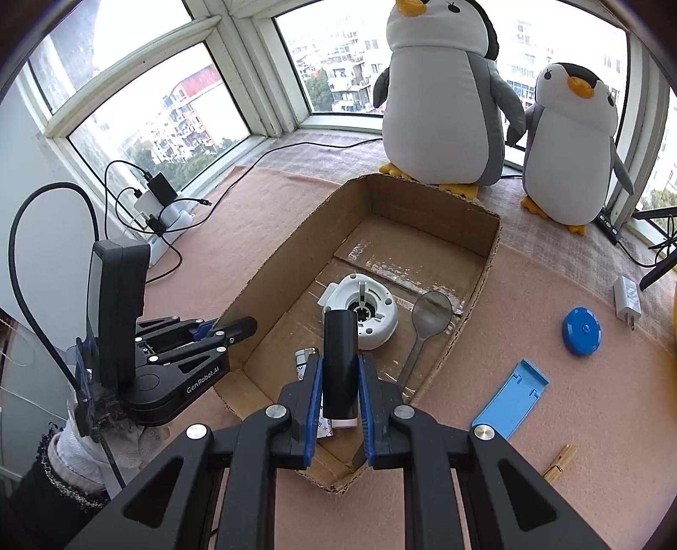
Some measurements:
Point (389, 451) is at a depth of 2.6 inches.
In the real scene, point (220, 164) and point (162, 483) are separated by 24.7 inches, point to point.
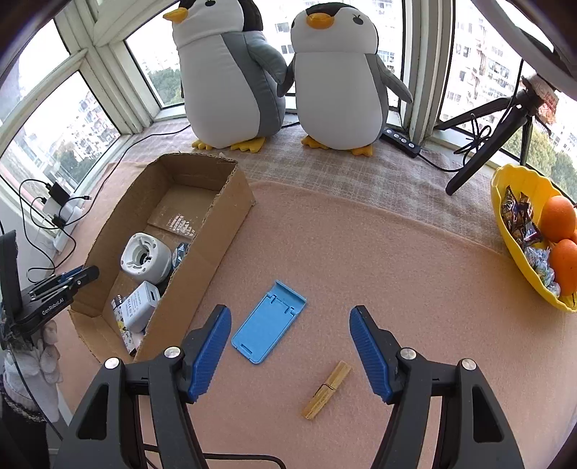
Point (178, 229) is at a depth of 10.4 inches.
In the real scene, point (390, 170) and point (159, 159) are separated by 12.7 inches, point to point.
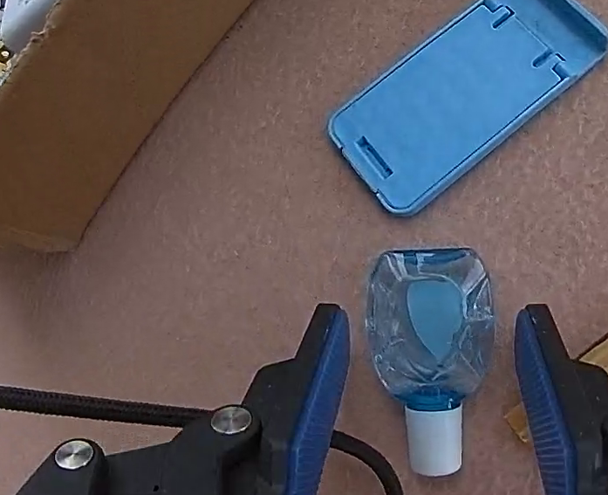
Point (151, 44) is at a depth of 5.7 inches.
In the real scene, point (227, 347) and point (28, 161) are separated by 3.0 inches, point to point.
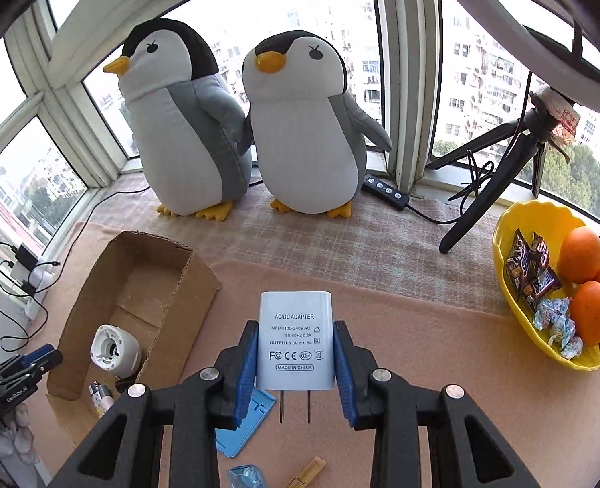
Point (297, 295) is at a depth of 4.3 inches.
In the real scene, point (85, 259) and point (214, 123) are separated by 15.0 inches, point to point.
